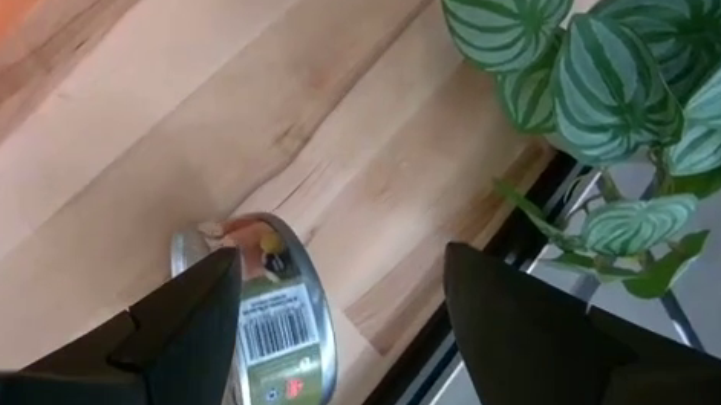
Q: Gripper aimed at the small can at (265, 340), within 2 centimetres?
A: No.
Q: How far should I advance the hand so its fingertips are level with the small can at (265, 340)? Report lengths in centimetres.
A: 3.7
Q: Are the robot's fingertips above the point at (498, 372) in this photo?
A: Yes.
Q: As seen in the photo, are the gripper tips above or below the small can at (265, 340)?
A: Above.
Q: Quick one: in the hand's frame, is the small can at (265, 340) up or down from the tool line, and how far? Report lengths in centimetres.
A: 4.5 down
